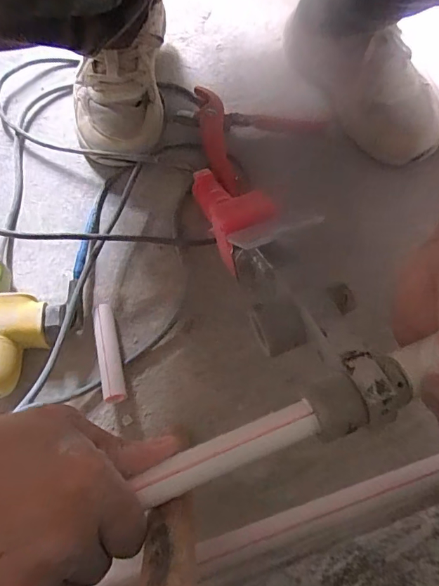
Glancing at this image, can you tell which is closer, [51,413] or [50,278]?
[51,413]

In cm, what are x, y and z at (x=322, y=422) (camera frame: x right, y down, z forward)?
(5.6, 7.1, 22.5)

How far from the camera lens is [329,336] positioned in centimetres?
25.0

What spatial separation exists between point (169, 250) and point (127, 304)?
7.8 centimetres

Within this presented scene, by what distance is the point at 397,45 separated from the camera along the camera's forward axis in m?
0.503

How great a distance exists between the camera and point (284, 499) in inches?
13.22

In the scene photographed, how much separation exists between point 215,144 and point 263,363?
0.291 metres

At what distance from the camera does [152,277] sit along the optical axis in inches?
17.83

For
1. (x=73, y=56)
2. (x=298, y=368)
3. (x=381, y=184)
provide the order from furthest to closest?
(x=73, y=56) > (x=381, y=184) > (x=298, y=368)

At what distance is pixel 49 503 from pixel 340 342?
17.2 cm

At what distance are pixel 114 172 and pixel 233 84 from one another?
0.703 ft

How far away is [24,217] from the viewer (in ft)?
1.603

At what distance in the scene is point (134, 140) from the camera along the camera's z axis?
19.75 inches

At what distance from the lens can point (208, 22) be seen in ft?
2.187

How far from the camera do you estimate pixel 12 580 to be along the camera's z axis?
15.9cm

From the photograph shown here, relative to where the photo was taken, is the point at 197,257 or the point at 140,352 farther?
the point at 197,257

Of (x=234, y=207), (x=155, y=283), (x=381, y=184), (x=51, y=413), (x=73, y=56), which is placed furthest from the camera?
(x=73, y=56)

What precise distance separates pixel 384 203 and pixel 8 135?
1.584 ft

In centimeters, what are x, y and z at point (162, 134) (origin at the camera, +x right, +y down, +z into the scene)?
(-7.4, -20.5, 54.4)

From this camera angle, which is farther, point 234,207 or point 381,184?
point 381,184

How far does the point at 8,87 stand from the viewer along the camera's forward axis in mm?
577

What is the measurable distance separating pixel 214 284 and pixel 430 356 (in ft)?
0.836

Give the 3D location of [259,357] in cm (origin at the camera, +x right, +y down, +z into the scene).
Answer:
(4.0, 6.4, 40.8)
